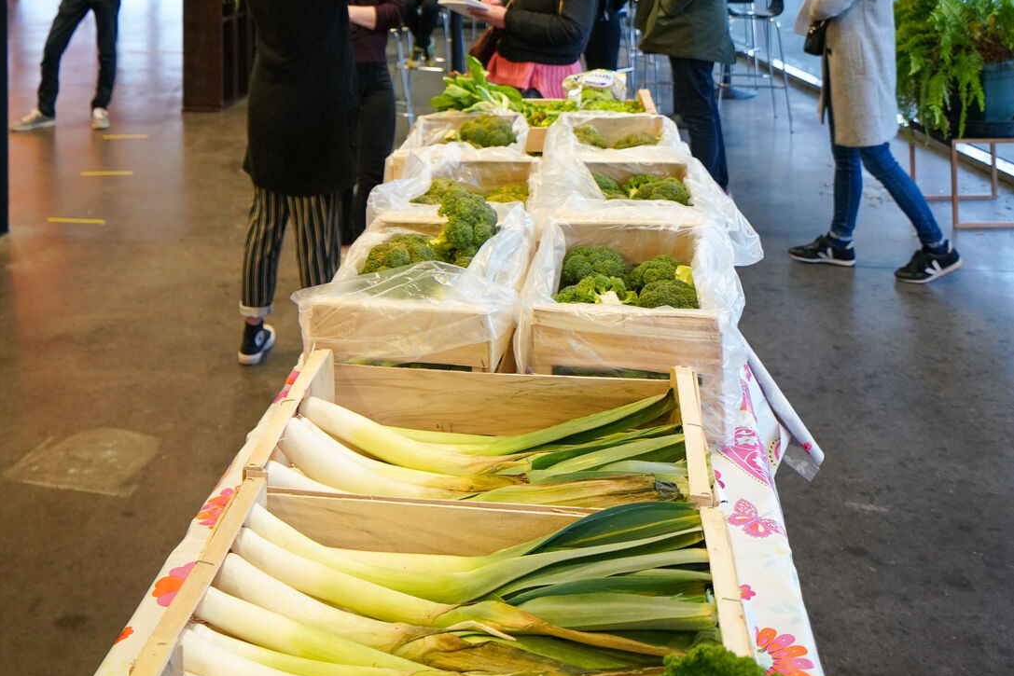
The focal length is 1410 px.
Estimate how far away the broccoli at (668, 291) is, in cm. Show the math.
Opposite edges: (637, 295), (697, 297)
Physical size ~ 10.3 cm
Size in pixels = sqrt((697 - 637)**2 + (297 - 295)**2) = 60 px
Distance = focal length * physical size / size in pixels = 1410 * 10.3 / 60 = 242.1 cm
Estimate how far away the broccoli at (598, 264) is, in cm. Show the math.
Opposite edges: (560, 278), (630, 268)
Physical size ~ 13.4 cm
Size in pixels = sqrt((630 - 560)**2 + (278 - 268)**2) = 71 px
Distance = focal length * physical size / size in pixels = 1410 * 13.4 / 71 = 266.1 cm
